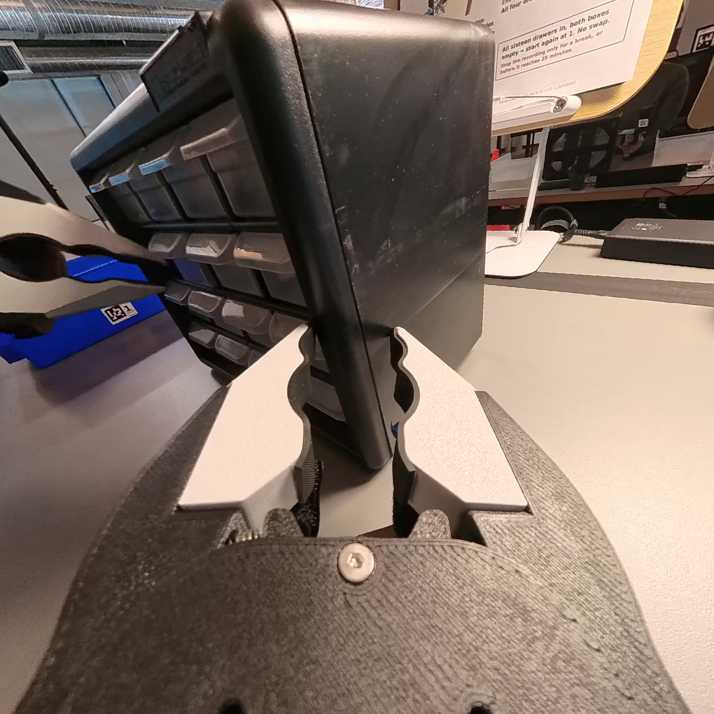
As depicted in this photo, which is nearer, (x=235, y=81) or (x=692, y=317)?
(x=235, y=81)

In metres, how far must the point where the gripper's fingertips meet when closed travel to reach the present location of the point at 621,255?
0.387

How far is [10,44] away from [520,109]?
6933mm

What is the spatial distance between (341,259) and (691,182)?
5.351ft

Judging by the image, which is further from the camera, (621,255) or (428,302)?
(621,255)

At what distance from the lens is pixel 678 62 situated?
5.722 ft

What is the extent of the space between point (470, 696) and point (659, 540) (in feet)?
0.561

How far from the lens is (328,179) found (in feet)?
0.334

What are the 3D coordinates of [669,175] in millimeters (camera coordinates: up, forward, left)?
(663, 1095, -1144)

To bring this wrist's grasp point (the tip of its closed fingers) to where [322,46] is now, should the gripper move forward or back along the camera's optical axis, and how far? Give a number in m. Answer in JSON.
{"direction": "back", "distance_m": 0.064}

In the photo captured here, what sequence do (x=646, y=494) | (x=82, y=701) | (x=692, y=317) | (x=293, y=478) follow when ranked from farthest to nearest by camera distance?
(x=692, y=317) > (x=646, y=494) > (x=293, y=478) > (x=82, y=701)

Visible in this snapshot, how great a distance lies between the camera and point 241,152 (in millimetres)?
113

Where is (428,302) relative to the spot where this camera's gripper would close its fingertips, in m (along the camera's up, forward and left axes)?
(0.017, 0.025, -0.044)

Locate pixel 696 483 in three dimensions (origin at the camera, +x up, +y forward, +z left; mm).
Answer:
(-66, 157, -178)

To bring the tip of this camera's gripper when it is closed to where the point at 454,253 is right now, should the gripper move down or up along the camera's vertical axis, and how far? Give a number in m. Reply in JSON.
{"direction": "up", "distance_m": 0.050}

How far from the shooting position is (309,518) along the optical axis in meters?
0.183

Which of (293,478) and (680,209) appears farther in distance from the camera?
(680,209)

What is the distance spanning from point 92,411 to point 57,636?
0.378 m

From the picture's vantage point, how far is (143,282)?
0.655 ft

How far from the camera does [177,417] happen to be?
29.1 centimetres

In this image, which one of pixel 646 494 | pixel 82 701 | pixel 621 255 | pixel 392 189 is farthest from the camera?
pixel 621 255

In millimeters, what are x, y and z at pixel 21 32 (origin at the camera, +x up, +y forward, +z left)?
(3664, 3379, 3786)

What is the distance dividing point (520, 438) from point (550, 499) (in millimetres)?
17

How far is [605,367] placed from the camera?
231 millimetres

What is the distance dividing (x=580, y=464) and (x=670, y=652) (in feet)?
0.265

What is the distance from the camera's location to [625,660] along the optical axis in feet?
0.144

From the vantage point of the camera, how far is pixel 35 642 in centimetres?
16.2
